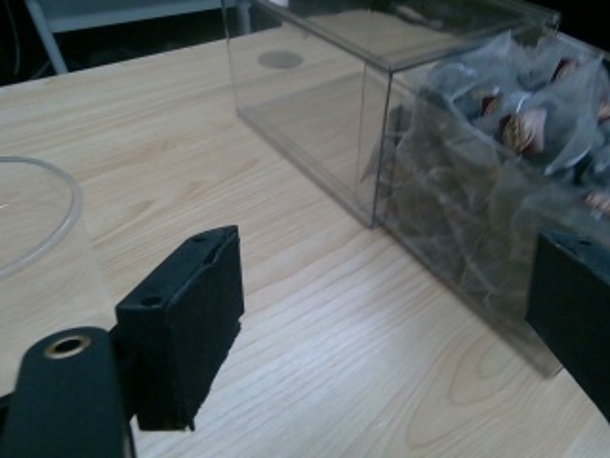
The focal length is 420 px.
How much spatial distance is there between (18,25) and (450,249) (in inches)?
70.43

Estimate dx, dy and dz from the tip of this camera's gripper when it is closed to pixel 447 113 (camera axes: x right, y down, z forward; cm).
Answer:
(4.5, -6.1, 7.5)

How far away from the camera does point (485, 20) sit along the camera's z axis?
11.43 inches

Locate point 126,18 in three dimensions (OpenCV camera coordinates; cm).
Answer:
(-62.5, -74.5, 152.3)

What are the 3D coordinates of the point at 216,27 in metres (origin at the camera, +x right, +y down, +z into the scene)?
(-0.400, -0.921, 1.937)

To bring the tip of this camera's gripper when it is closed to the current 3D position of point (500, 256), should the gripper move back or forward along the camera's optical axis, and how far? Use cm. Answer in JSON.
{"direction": "forward", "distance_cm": 8.0}

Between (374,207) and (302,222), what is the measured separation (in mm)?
51

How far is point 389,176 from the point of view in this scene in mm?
241

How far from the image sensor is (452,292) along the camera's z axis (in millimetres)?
235

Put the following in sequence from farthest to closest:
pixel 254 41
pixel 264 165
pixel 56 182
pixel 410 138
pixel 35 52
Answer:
1. pixel 35 52
2. pixel 264 165
3. pixel 254 41
4. pixel 410 138
5. pixel 56 182

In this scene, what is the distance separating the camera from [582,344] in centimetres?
7.3

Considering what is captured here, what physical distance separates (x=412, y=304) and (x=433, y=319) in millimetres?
14

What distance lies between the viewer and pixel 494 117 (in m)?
0.181

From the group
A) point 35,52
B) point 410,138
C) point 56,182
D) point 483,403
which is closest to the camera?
point 56,182

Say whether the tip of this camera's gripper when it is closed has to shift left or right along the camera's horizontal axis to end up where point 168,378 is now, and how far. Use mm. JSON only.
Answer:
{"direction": "left", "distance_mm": 43}

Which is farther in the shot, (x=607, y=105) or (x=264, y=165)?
(x=264, y=165)

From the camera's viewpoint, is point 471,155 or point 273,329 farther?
point 273,329

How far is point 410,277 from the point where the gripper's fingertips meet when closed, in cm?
14.0

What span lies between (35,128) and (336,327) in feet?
1.007

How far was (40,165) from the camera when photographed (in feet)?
0.555

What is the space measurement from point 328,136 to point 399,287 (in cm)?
10.5

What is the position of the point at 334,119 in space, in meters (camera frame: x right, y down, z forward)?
(0.019, -0.067, 0.253)

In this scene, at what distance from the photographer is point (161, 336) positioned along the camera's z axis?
68 mm

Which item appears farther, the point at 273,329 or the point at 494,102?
the point at 273,329

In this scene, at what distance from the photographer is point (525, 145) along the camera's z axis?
16.3 cm

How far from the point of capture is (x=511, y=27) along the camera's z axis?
246 millimetres
